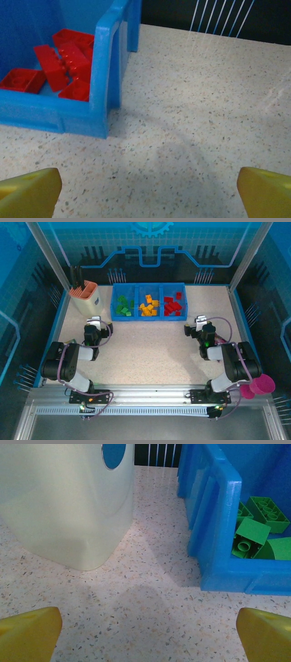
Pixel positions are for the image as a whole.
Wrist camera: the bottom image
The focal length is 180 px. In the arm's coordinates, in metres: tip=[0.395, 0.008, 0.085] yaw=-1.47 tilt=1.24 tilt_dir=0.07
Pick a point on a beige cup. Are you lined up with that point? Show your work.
Beige cup: at (68, 503)
Spot straight below the gripper: (142, 654)
Error right in the image ~ -0.060 m
Error up in the image ~ 0.078 m
Image right, in the arm's axes = (cos(yaw), sin(yaw)) = (cos(-1.47), sin(-1.47)) = (0.101, -0.995)
Image up, in the arm's axes = (-sin(yaw), cos(yaw)) = (0.995, 0.101)
Move = error right * image right + error up * image up = -0.060 * (0.101, -0.995) + 0.078 * (0.995, 0.101) = (0.072, 0.068) m
Target = tip + move = (0.395, 0.008) + (0.072, 0.068) = (0.467, 0.076) m
Length of the move = sqrt(0.072**2 + 0.068**2) = 0.099 m
Lined up (within 0.02 m)? 0.099 >= 0.02, so no
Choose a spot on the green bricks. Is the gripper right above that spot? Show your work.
Green bricks: at (256, 530)
Spot straight below the gripper: (142, 654)
Error right in the image ~ 0.129 m
Error up in the image ~ 0.122 m
Image right, in the arm's axes = (cos(yaw), sin(yaw)) = (cos(-1.47), sin(-1.47)) = (0.101, -0.995)
Image up, in the arm's axes = (-sin(yaw), cos(yaw)) = (0.995, 0.101)
Move = error right * image right + error up * image up = 0.129 * (0.101, -0.995) + 0.122 * (0.995, 0.101) = (0.134, -0.116) m
Target = tip + move = (0.395, 0.008) + (0.134, -0.116) = (0.529, -0.108) m
Length of the move = sqrt(0.134**2 + (-0.116)**2) = 0.177 m
Lined up (within 0.02 m)? 0.177 >= 0.02, so no
